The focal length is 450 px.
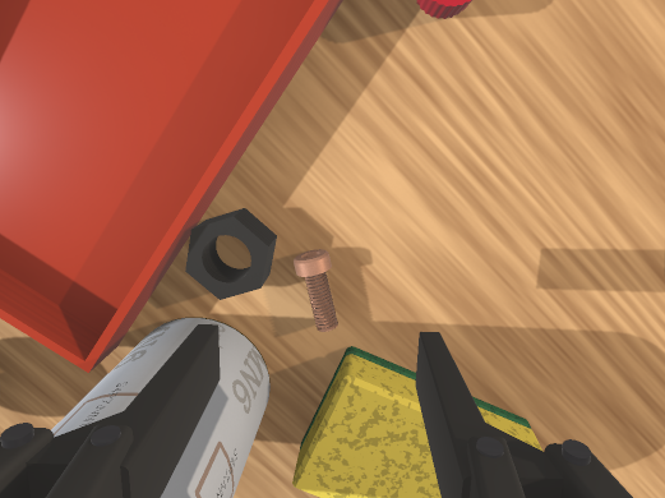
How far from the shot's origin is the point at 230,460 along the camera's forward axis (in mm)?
163

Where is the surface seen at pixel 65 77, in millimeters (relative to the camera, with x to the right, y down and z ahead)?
(-109, -71, 185)

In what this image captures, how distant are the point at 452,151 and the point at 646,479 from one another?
18.9cm

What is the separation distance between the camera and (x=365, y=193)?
191 mm

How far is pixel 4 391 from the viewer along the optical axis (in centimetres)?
23.8

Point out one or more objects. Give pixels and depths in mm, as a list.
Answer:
- sponge (382, 447): 196 mm
- tray (97, 77): 184 mm
- nut (213, 264): 198 mm
- bolt (318, 286): 193 mm

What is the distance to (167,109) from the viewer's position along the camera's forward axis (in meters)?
0.185

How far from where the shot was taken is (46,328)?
20.3 cm

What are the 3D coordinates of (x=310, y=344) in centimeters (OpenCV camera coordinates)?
(-0.9, 4.4, 21.5)

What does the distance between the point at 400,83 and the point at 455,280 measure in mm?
88

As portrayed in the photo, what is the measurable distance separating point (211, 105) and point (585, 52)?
151mm

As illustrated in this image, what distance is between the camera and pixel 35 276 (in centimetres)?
21.4

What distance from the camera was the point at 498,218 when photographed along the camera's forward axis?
189 millimetres

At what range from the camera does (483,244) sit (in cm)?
19.3
